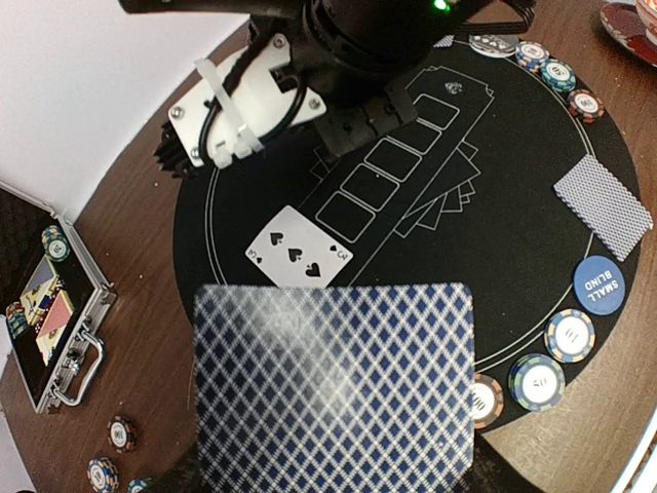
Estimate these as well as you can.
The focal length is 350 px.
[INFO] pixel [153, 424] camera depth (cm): 28
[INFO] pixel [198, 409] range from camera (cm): 7
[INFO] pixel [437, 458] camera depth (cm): 7
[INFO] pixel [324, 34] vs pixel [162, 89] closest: pixel [324, 34]
